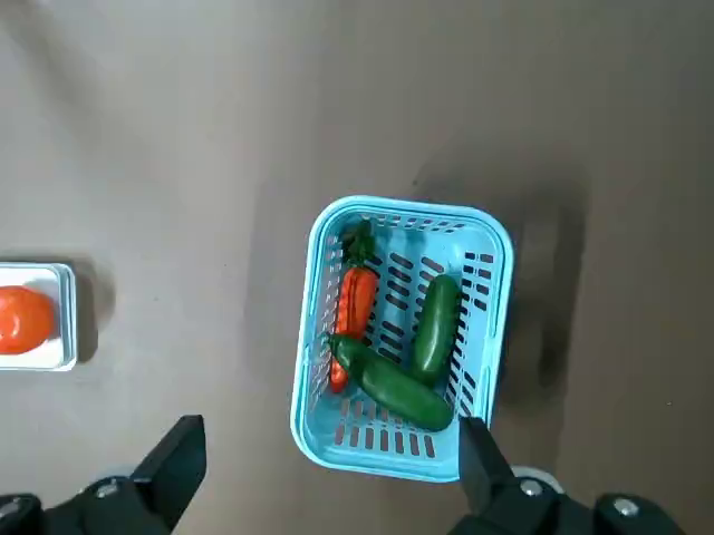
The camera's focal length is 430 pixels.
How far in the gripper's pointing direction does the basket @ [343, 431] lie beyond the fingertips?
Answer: 0.314m
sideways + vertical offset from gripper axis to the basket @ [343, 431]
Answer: left: 0.010m / down: 0.167m
